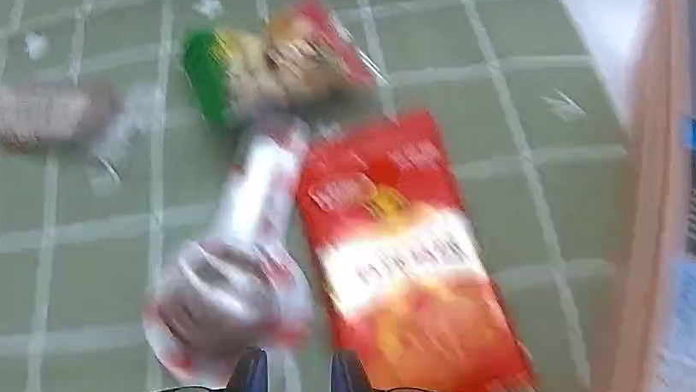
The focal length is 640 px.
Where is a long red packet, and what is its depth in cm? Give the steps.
Pixel: (413, 296)
Edge pixels: (328, 302), (476, 244)
Size in the image = √((476 − 328)² + (302 − 244)²) = 159 px
Real size ≈ 5.5 cm
Distance from the camera = focal length × real size / size in the image = 640 × 5.5 / 159 = 22.1 cm
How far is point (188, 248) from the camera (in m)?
0.24
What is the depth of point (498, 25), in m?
0.28
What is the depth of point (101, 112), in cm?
28.8
